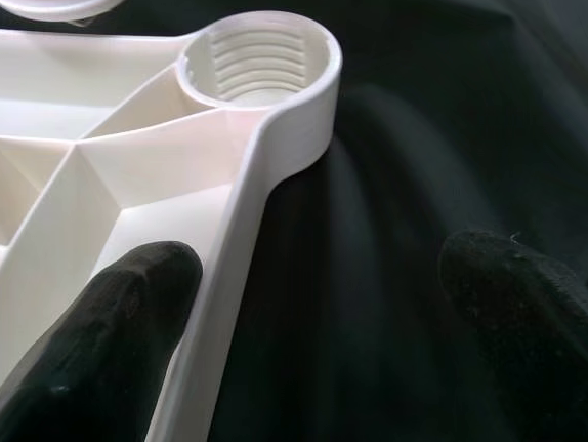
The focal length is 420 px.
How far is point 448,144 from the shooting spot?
178 mm

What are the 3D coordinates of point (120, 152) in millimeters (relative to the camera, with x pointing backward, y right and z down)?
(-144, -61, -24)

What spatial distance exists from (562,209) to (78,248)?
0.17 meters

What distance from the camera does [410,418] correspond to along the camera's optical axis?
0.12 m

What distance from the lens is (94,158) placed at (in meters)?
0.14

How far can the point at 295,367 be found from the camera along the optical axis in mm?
130

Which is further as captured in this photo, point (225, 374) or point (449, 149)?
point (449, 149)

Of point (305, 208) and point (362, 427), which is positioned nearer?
point (362, 427)

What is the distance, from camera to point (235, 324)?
0.411ft

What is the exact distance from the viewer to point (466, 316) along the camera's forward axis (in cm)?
9.3

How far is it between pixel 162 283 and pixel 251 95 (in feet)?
0.42

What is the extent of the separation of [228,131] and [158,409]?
0.301ft

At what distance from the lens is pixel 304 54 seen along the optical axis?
176mm

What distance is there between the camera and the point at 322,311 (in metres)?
0.14

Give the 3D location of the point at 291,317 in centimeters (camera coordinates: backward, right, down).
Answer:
(-13.9, -0.1, 3.2)

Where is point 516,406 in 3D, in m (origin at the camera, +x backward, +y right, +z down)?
(-0.074, 0.039, 0.033)

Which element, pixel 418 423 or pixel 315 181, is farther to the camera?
pixel 315 181

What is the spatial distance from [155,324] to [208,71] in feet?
0.43

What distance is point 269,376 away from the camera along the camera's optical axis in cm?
12.8

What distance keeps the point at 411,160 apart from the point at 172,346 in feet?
0.42

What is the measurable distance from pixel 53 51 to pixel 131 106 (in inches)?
2.24
